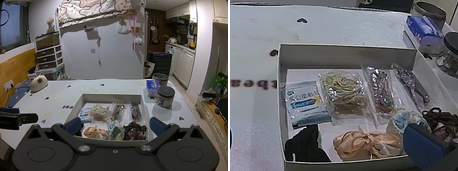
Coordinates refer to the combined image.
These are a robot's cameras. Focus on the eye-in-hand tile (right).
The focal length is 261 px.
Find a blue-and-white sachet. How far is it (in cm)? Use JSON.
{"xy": [305, 101], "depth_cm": 46.9}
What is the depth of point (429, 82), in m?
0.534
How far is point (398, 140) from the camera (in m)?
0.384
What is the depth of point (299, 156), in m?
0.377
